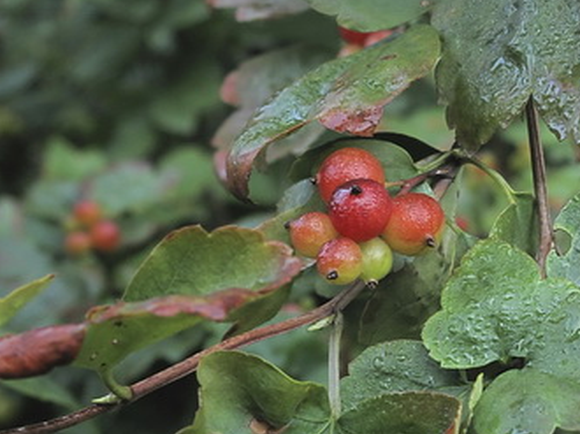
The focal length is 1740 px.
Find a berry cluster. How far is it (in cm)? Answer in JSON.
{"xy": [362, 220], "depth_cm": 22.7}
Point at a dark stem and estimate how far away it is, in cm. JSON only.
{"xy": [145, 385], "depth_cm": 22.1}
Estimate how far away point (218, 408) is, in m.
0.225
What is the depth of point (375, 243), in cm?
23.1
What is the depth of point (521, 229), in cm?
24.1
